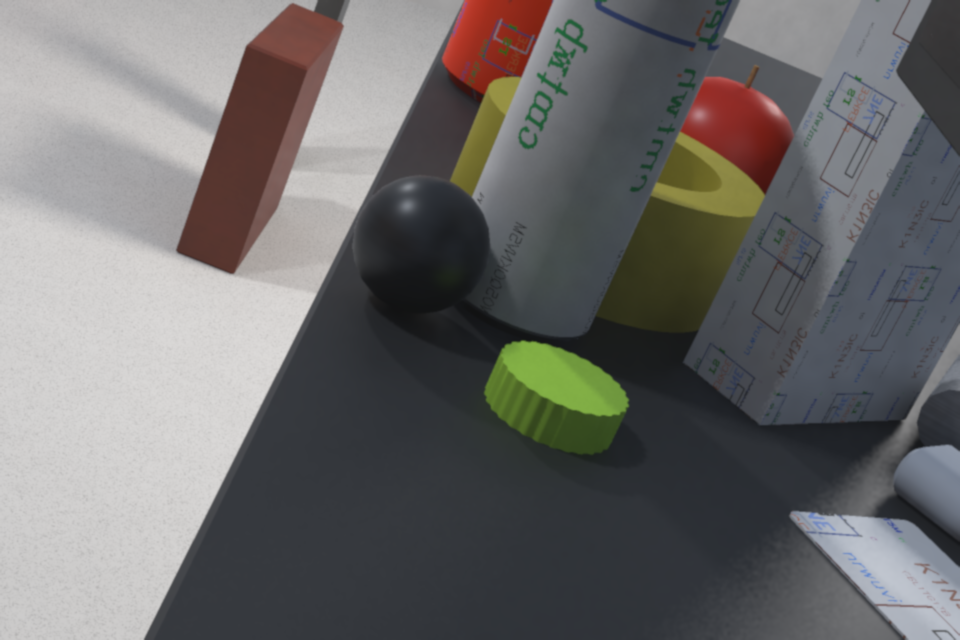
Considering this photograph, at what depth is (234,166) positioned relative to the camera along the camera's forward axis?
2.14 meters

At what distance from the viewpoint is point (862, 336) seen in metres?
0.54

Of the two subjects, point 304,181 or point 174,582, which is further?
point 304,181

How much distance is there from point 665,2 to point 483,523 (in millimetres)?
170

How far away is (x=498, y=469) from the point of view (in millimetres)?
432

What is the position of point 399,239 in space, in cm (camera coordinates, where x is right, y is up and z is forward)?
(-2.4, 2.4, 47.8)

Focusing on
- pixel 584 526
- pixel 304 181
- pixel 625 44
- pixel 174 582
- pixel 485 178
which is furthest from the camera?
pixel 304 181

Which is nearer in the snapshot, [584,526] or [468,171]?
[584,526]

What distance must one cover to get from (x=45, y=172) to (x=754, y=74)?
1.74 m

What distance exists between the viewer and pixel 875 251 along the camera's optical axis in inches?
20.28

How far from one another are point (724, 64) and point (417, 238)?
2.163 ft

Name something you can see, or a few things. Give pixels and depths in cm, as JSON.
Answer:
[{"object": "cap", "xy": [556, 397], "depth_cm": 45.5}]

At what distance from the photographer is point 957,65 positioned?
401 mm

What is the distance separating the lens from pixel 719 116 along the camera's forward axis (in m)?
0.67

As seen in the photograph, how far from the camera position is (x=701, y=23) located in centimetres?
48.0

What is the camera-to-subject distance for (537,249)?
1.654 ft

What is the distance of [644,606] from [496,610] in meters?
0.05

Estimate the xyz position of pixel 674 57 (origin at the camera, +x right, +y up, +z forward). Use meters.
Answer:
(0.058, 0.079, 0.482)
